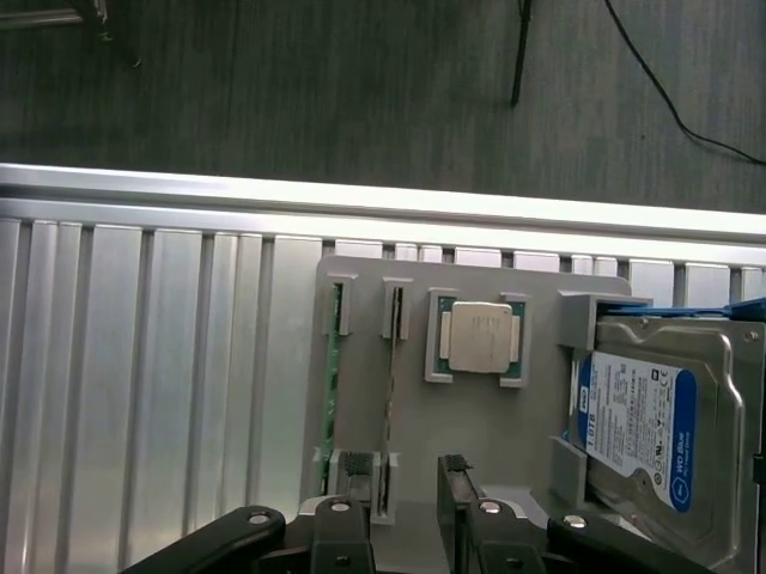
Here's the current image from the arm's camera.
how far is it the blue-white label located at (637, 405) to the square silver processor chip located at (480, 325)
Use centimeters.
Approximately 9.7 cm.
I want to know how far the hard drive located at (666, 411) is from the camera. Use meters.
0.206 m or so.
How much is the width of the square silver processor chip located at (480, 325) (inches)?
1.6 in
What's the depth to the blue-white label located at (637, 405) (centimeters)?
It's roughly 22.7 cm from the lens.
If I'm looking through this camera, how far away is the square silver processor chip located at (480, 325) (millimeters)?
About 292 mm from the camera.
